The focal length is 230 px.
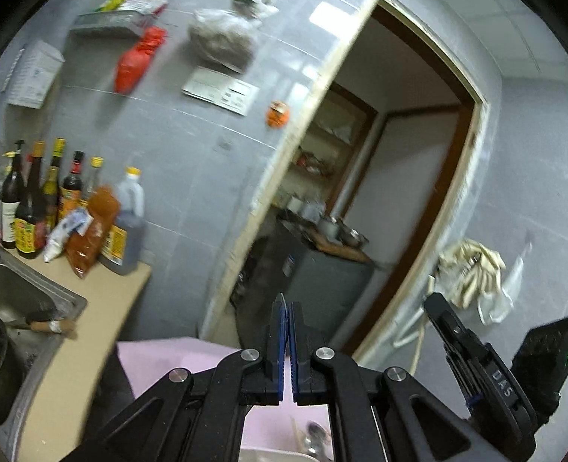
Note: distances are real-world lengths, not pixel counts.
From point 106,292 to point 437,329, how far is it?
0.57 meters

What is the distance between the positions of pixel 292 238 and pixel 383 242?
1.861 ft

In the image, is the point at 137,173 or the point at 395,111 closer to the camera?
the point at 137,173

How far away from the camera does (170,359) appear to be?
30.6 centimetres

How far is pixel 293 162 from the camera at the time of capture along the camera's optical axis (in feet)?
6.13

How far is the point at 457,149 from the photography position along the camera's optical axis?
78.9cm

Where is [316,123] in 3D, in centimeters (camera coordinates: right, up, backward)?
(26.9, 91.5, -179.6)

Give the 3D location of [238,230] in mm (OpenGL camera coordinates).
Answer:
(-121, 3, -608)

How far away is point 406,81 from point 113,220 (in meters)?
1.93

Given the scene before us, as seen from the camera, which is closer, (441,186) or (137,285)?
(137,285)

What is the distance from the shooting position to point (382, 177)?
1.55 meters

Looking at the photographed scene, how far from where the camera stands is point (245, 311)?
154.0cm

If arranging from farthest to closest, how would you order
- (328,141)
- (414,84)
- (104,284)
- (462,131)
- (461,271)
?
1. (328,141)
2. (414,84)
3. (462,131)
4. (461,271)
5. (104,284)

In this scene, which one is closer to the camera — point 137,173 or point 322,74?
point 137,173

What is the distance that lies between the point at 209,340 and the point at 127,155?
2.091 ft

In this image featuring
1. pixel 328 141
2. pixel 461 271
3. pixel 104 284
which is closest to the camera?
pixel 104 284

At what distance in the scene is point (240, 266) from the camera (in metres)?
0.65

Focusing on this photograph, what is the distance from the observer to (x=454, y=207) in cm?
76.5

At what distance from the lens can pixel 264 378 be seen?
73 millimetres

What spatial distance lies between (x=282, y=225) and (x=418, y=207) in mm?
822

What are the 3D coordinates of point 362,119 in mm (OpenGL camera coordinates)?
(702, 1023, -1842)

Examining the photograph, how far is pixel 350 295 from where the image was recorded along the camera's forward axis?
4.134ft

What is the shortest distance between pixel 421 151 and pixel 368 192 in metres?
0.54
